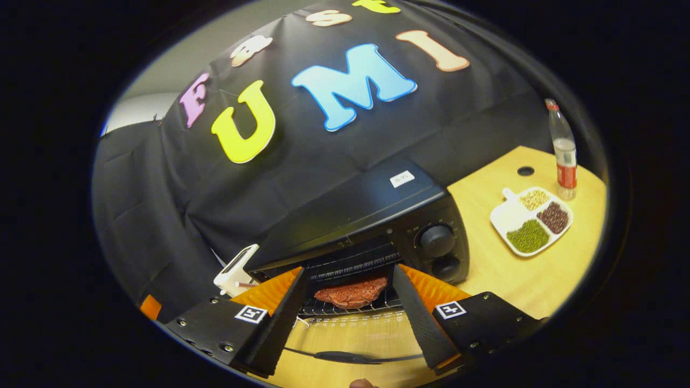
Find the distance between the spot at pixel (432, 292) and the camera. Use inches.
3 inches

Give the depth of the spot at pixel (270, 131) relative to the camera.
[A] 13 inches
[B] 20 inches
[B] 20 inches

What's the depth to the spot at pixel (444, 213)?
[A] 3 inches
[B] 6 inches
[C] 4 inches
[B] 6 inches

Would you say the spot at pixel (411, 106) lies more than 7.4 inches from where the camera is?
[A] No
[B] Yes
[B] Yes

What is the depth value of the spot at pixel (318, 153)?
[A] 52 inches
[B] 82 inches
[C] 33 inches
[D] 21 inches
[D] 21 inches

